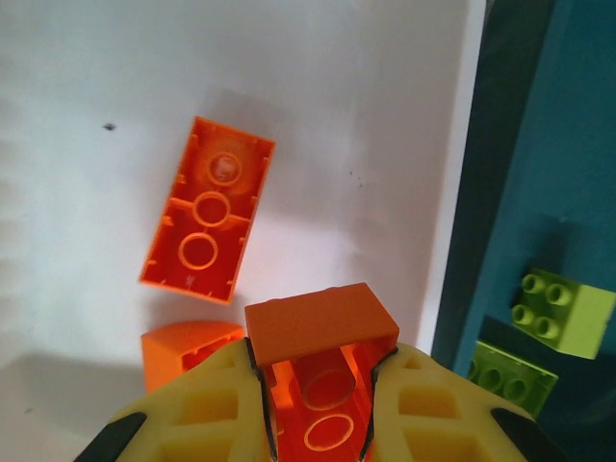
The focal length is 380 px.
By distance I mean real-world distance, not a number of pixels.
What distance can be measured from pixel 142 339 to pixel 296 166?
0.10m

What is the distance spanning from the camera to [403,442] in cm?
5.4

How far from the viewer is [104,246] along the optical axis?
0.16 metres

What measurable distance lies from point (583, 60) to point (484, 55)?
0.08m

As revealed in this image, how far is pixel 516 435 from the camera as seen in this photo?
0.180ft

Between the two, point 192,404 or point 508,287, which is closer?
point 192,404

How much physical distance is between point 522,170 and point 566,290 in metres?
0.08

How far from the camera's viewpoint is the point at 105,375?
0.16m

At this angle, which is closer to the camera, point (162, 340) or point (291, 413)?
point (291, 413)

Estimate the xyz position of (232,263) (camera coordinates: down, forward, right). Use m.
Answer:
(0.011, 0.135, -0.028)

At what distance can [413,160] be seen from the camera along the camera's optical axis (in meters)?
0.17

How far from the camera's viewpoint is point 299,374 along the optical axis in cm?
8.1

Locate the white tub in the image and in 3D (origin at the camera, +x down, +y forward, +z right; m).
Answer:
[366,115], at (-0.050, 0.160, 0.024)

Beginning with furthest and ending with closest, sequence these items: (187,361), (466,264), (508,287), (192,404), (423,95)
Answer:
1. (508,287)
2. (423,95)
3. (187,361)
4. (466,264)
5. (192,404)

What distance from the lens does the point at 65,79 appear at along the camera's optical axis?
0.471ft

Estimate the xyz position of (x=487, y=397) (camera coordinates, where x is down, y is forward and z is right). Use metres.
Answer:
(0.029, 0.066, 0.031)

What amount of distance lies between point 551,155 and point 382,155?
88 millimetres

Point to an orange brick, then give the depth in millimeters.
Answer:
(322,326), 82 millimeters

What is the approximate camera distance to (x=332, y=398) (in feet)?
0.27
